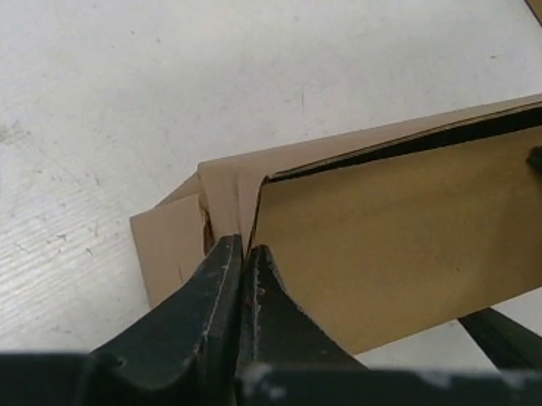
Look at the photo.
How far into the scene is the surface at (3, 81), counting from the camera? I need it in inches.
The surface at (3, 81) sits about 13.1 inches away.

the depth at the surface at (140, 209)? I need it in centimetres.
Somewhere near 34.7 centimetres.

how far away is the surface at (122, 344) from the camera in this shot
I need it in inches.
That's 3.2 inches.

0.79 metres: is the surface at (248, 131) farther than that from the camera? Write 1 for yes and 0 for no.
0

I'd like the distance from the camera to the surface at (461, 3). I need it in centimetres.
44.8 centimetres or so.

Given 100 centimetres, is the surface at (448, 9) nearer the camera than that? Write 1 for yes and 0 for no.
1

